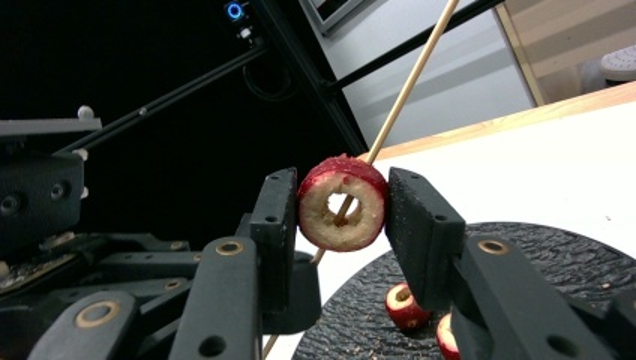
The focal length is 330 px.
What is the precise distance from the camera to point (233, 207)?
141.4 cm

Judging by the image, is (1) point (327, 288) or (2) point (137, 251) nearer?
(2) point (137, 251)

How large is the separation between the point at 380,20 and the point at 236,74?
723 mm

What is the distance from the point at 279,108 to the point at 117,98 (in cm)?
68.2

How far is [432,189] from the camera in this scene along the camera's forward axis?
91 millimetres

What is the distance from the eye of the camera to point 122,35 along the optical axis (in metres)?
1.195

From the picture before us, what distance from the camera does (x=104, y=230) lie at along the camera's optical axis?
3.705ft

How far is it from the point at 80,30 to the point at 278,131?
82.9 centimetres

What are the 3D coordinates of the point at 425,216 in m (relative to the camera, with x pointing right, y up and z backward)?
(0.027, -0.009, -0.080)

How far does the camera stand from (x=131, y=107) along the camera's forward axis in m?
1.189

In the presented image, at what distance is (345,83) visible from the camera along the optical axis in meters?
1.483

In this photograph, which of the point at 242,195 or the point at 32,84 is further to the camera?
the point at 242,195

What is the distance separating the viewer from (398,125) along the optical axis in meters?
1.831

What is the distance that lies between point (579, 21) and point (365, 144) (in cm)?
99.4

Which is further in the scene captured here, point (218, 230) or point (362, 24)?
point (362, 24)

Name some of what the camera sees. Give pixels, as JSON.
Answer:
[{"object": "skewer", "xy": [408, 83]}, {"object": "red cored fruit ring", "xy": [330, 225]}]

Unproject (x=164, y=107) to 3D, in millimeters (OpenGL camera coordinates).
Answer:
(-569, 275, -1212)

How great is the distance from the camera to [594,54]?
48.05 inches
